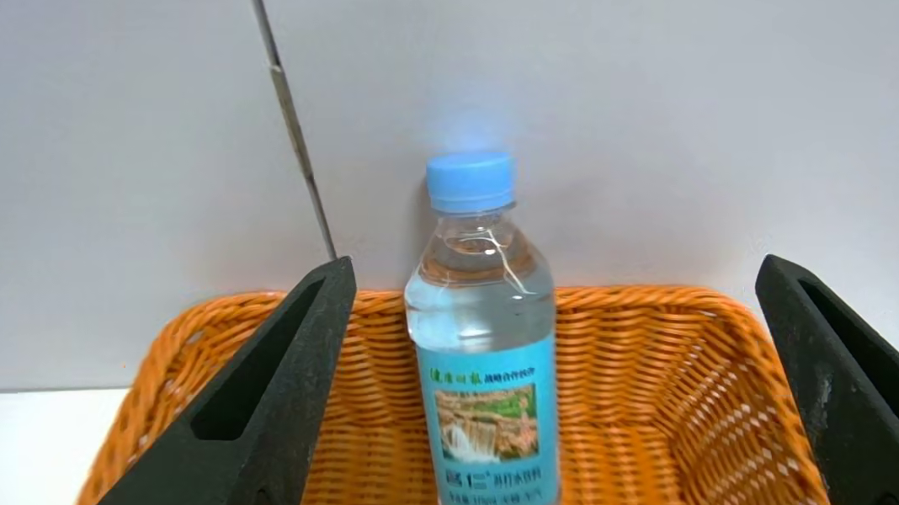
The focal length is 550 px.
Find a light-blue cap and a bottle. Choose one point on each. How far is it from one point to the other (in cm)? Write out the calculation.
Light-blue cap: at (470, 177), depth ~ 22.0 cm
Bottle: at (481, 286), depth ~ 21.7 cm
Gap in the image plane ~ 4.4 cm
Depth gap = 22.0 - 21.7 = 0.3 cm
Distance = sqrt(gap in the image plane**2 + depth gap**2) = sqrt(4.4**2 + 0.3**2) = 4.4 cm
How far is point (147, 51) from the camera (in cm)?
20.5
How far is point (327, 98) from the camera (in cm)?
21.9
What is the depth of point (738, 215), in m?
0.279
